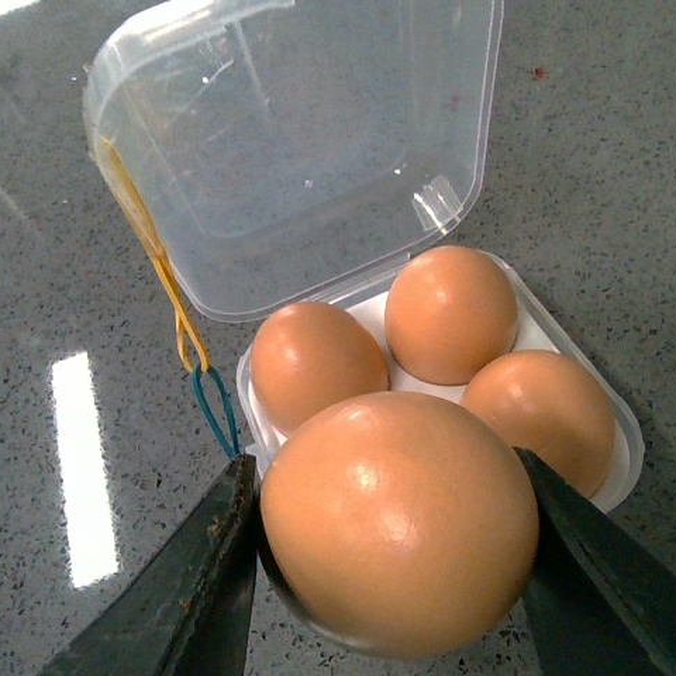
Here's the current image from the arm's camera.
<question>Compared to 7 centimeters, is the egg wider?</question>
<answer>no</answer>
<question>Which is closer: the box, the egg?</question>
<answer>the egg</answer>
